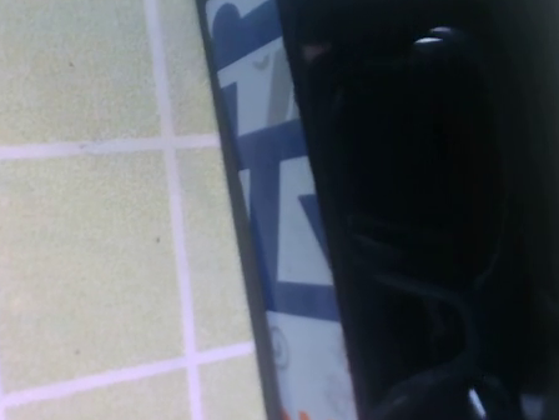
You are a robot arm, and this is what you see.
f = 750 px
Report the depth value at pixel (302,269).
15.9 centimetres

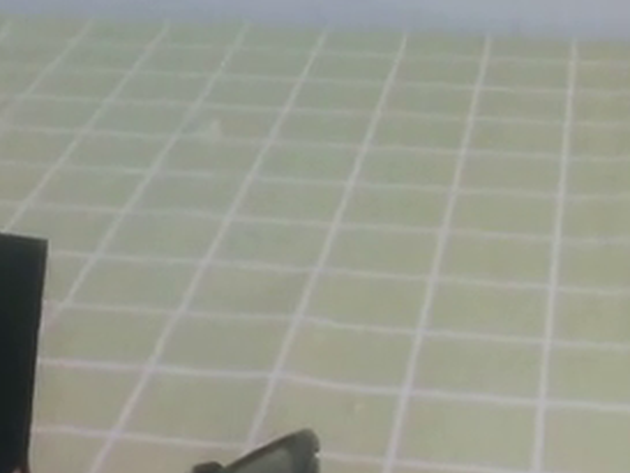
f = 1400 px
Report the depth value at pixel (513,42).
81.9 centimetres

